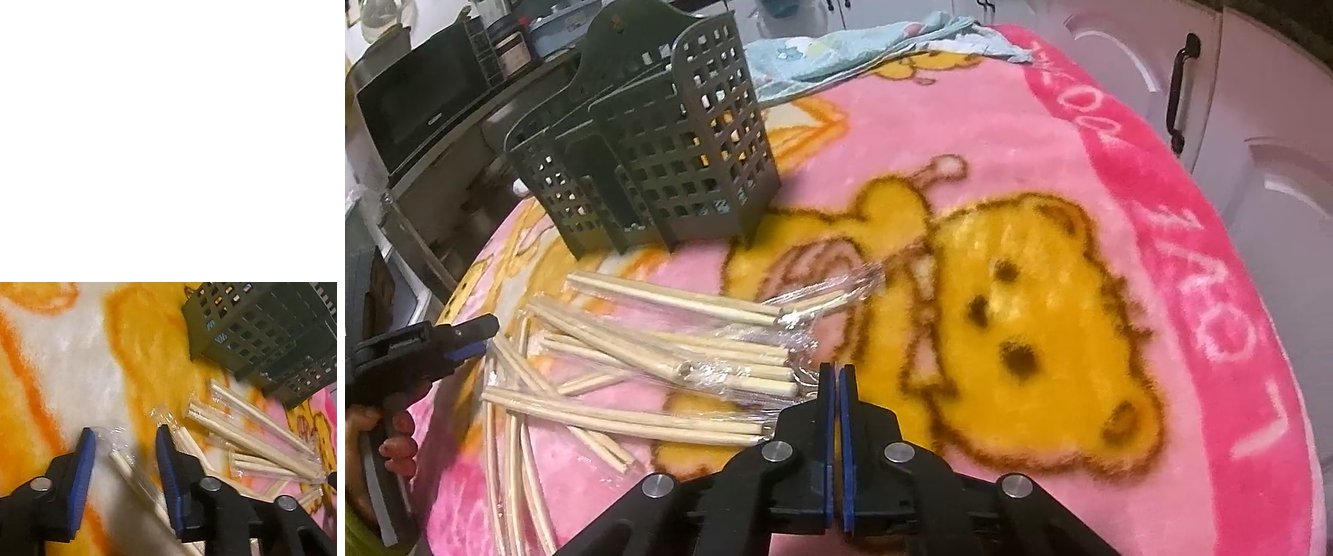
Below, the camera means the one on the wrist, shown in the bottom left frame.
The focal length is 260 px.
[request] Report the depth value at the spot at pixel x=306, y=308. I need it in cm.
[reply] 15.9cm.
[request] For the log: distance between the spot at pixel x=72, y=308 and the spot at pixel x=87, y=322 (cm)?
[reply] 1.3cm.
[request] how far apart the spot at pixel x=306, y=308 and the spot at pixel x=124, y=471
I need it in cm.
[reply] 16.5cm.
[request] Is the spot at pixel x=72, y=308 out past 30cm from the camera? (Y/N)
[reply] N.
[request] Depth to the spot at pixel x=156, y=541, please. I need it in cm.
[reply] 12.1cm.
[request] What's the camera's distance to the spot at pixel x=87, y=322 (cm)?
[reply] 14.4cm.
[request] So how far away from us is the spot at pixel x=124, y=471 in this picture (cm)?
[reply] 12.5cm.
